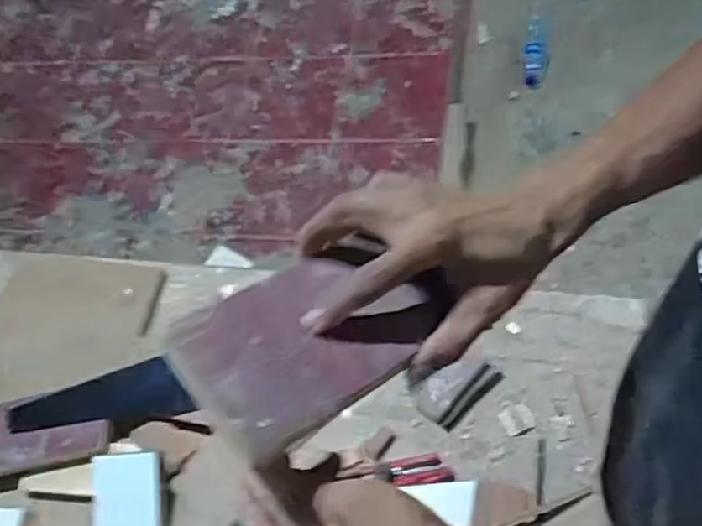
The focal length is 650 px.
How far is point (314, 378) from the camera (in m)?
0.36
